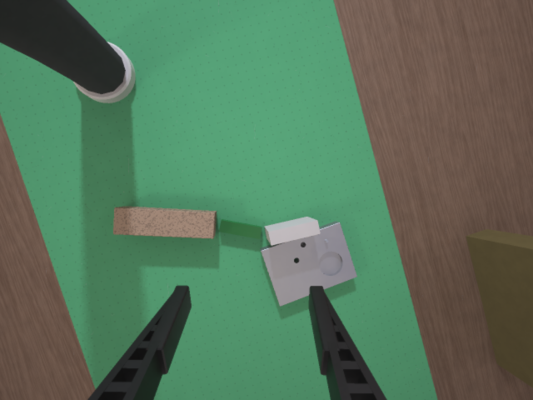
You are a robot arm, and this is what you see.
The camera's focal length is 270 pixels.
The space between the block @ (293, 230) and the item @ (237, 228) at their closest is 0.2 in.
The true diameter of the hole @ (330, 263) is 1.7 in.
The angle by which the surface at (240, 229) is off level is 0°.
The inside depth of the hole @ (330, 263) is 0.3 in.
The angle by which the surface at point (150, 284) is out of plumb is 90°.
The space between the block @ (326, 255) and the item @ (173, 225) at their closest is 3.2 in.
